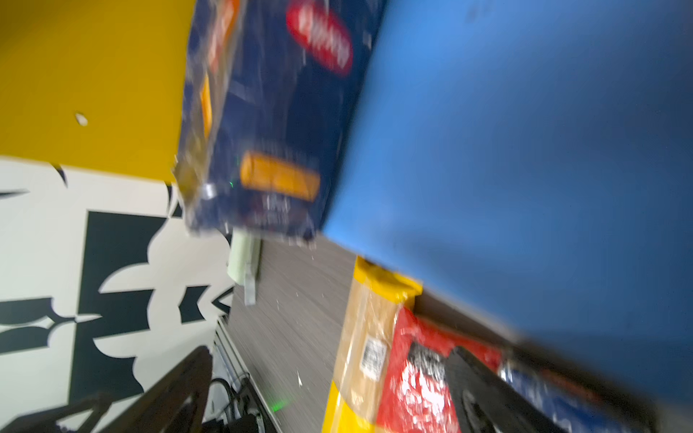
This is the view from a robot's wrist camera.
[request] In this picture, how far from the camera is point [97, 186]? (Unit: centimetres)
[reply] 48.3 centimetres from the camera.
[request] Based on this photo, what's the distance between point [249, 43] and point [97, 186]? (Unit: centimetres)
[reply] They're about 58.0 centimetres apart.
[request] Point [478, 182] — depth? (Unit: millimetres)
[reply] Its depth is about 93 millimetres.
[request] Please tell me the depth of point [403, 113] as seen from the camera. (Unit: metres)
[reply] About 0.124 metres.
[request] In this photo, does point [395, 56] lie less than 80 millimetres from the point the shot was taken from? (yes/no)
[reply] No
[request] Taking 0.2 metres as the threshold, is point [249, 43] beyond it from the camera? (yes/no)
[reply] No
